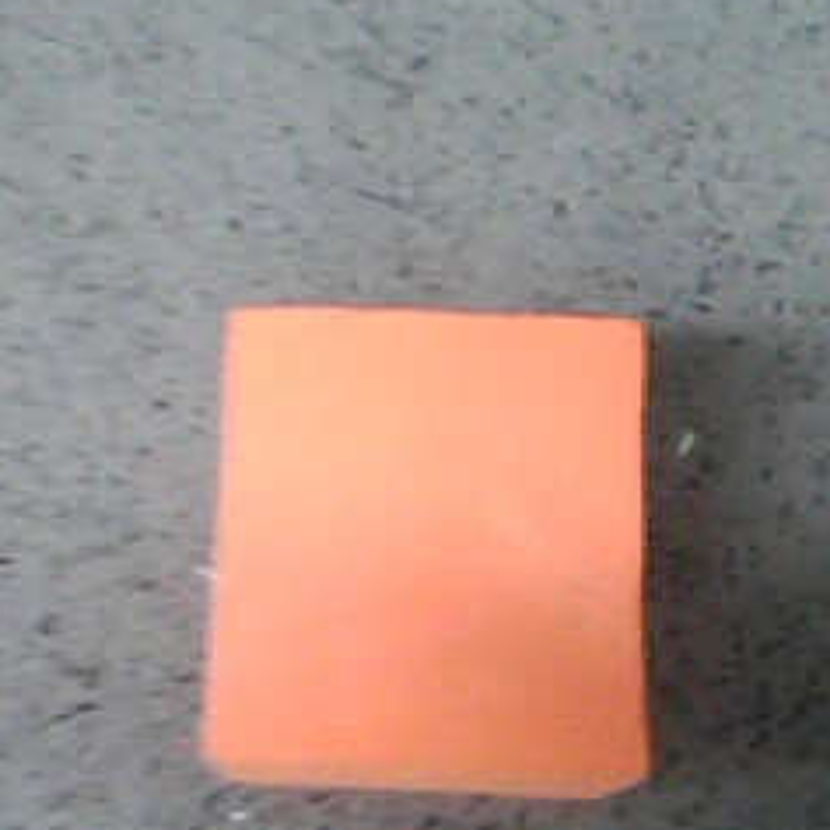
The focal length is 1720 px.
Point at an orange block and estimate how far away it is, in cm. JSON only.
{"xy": [432, 485], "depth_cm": 23.7}
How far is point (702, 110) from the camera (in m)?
0.325
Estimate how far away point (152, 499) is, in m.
0.297
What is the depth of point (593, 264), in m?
0.314
